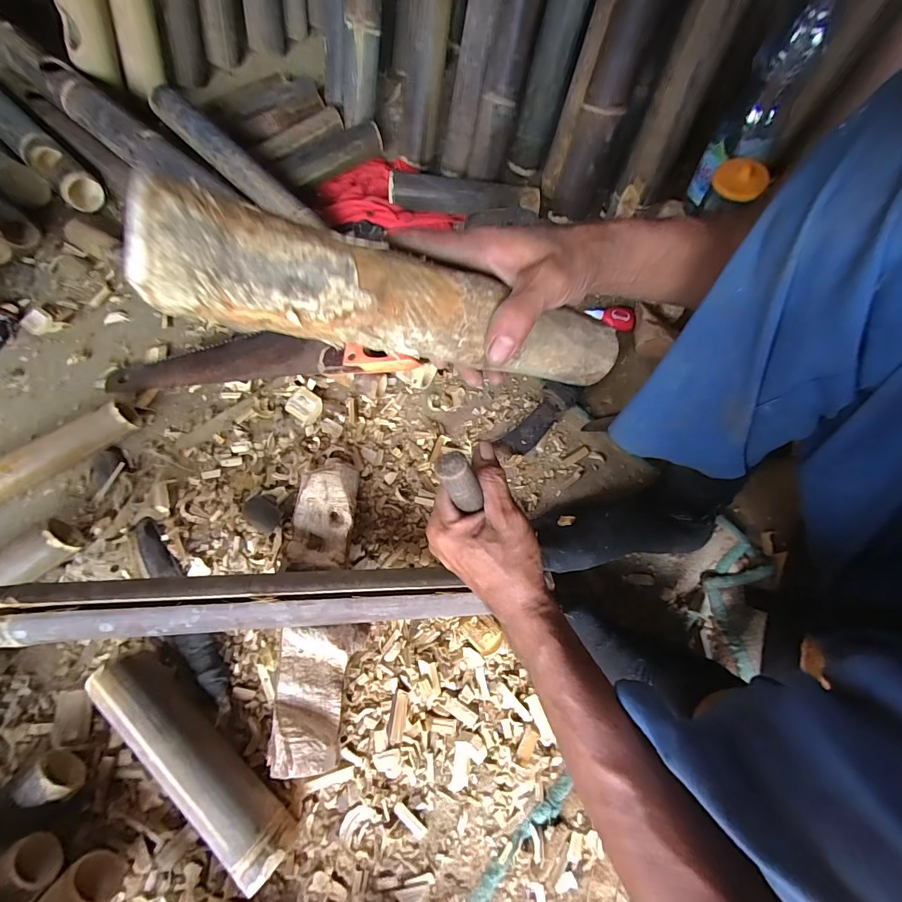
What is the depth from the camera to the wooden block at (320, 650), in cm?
48.4
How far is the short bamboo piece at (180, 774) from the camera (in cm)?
42.3
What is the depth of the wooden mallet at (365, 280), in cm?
26.4
